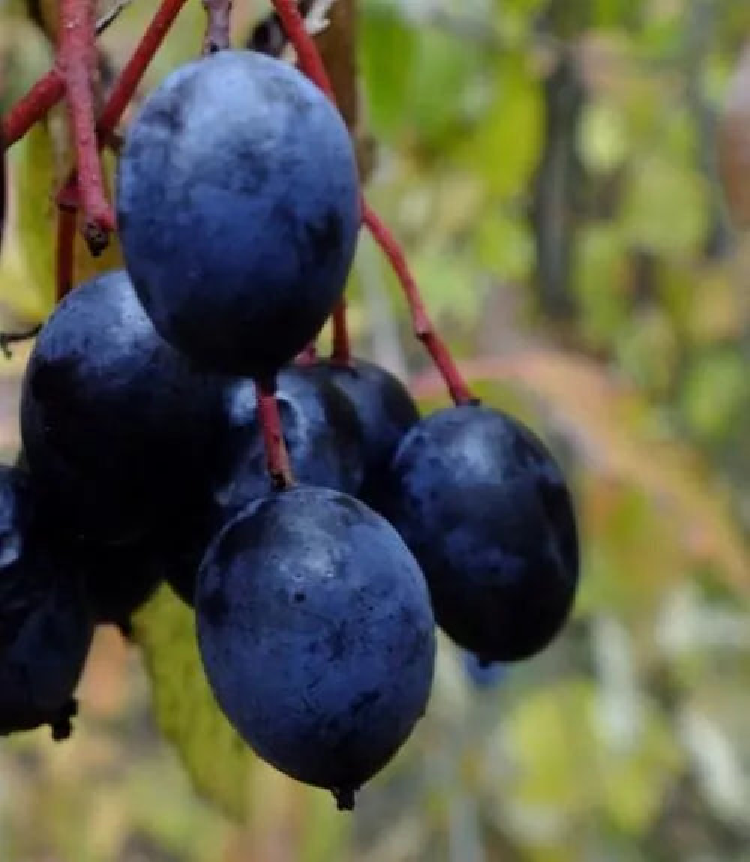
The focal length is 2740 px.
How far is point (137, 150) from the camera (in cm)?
9.1
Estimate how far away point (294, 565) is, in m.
0.10
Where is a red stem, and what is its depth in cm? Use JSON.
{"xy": [417, 309], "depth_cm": 11.9}
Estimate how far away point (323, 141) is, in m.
0.09
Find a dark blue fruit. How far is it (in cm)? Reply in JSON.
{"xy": [237, 210], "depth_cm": 8.9}
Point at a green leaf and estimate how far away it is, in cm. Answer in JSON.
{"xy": [191, 703], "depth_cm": 13.3}
